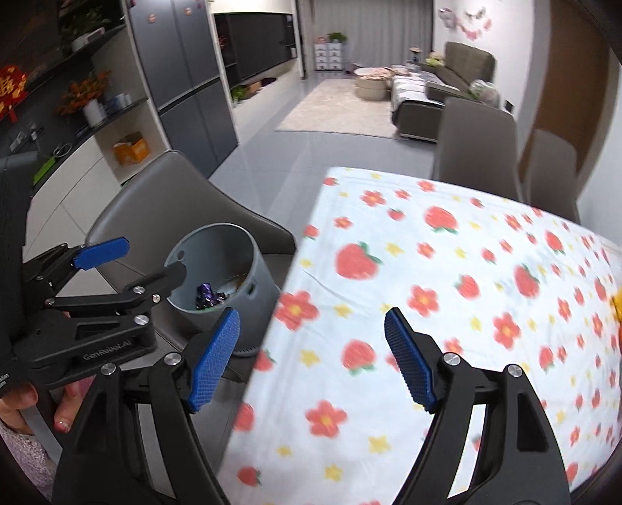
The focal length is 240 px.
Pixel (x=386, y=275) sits 396 mm from the camera.
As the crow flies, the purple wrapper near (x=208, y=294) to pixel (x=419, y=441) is 581 mm.
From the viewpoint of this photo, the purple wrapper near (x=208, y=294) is 598 mm away.
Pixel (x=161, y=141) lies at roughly 1322 mm from the camera.
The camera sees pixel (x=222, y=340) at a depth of 97 mm.
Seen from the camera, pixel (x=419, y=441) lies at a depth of 229 mm.
